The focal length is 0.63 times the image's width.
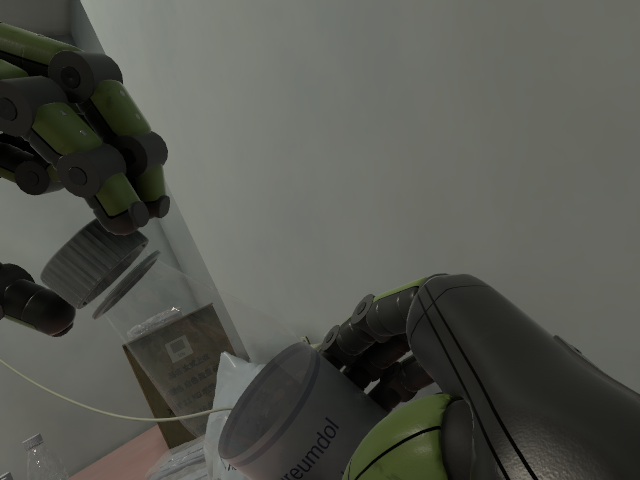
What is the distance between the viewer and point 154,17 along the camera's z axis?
0.60 meters

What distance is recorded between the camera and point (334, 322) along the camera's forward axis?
0.51m

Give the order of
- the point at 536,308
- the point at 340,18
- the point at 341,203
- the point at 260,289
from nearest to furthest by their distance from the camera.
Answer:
the point at 536,308, the point at 340,18, the point at 341,203, the point at 260,289

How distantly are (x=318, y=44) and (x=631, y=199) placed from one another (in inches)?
10.72

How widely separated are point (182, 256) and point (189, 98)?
1.38 metres

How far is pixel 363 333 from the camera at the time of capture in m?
0.18

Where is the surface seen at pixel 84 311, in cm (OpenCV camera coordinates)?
(-97.9, 29.7, 170.5)

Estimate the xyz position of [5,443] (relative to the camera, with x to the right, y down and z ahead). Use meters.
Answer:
(-1.124, 0.727, 1.465)

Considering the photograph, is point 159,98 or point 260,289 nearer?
point 260,289

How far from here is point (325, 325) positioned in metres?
0.53

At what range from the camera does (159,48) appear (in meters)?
0.62

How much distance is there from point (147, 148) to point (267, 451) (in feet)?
0.37

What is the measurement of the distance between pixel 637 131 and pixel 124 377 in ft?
6.21

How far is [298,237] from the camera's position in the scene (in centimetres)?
50.4

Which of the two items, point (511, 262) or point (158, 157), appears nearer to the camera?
point (158, 157)

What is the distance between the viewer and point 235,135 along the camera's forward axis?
537mm

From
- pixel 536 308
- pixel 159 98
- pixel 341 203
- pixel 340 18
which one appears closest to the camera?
pixel 536 308

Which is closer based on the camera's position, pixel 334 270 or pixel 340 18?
pixel 340 18

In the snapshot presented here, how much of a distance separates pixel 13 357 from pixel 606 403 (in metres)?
1.95

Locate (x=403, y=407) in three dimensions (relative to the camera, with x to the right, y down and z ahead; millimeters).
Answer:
(20, 41, 101)

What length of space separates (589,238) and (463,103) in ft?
0.39

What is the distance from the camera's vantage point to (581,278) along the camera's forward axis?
10.41 inches

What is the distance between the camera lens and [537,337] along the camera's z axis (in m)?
0.10
